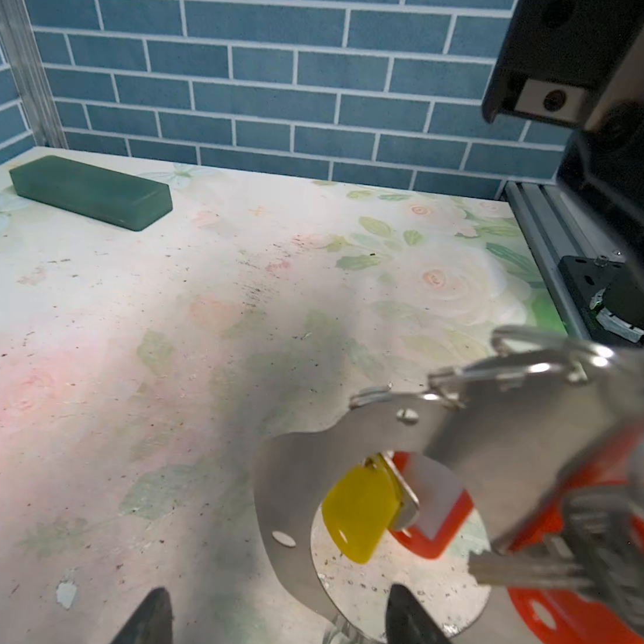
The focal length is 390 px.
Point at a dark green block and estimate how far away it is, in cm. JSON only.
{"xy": [120, 200], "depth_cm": 42.7}
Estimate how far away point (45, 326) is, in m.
0.33
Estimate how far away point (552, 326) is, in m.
0.34
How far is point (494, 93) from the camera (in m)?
0.12
